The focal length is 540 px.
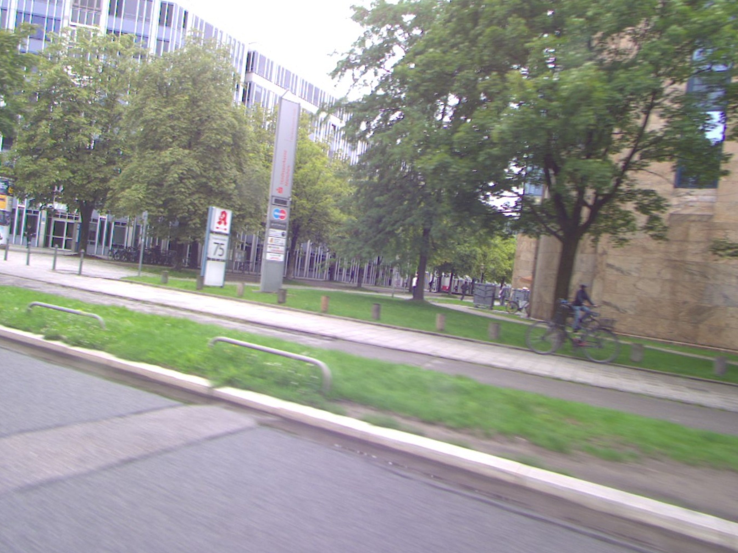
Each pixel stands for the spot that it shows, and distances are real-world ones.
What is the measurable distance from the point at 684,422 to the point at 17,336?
929cm

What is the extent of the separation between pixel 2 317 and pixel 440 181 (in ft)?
31.6

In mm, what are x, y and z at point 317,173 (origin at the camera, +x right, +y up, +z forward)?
(-3445, 6492, 35364)

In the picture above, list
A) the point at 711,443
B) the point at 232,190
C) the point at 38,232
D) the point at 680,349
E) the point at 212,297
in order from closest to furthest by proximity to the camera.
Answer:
the point at 711,443
the point at 212,297
the point at 680,349
the point at 232,190
the point at 38,232

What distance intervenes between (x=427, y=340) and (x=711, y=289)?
15325mm

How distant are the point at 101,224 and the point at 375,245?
32.5 metres

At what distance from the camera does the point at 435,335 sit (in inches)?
521

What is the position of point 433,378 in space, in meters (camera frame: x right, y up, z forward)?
(0.89, -1.37, 7.63)

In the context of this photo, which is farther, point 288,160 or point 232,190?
point 232,190

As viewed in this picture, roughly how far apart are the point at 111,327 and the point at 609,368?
30.7 ft

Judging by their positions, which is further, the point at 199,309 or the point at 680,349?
the point at 680,349

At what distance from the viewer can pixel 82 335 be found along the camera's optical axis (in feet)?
23.7

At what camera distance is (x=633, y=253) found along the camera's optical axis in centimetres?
2322

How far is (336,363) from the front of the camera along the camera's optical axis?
773 centimetres

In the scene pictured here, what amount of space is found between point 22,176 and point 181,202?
455 inches

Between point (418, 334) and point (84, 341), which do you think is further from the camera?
point (418, 334)

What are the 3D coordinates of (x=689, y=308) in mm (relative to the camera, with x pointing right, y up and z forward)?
(12525, -1212, 22093)

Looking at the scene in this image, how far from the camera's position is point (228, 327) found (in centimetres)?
963

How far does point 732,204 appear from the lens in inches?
850

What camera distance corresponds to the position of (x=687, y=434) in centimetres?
645

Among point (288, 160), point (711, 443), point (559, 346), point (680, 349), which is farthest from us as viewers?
point (288, 160)

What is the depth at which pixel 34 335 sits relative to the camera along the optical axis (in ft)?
24.7

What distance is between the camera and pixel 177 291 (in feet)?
53.6
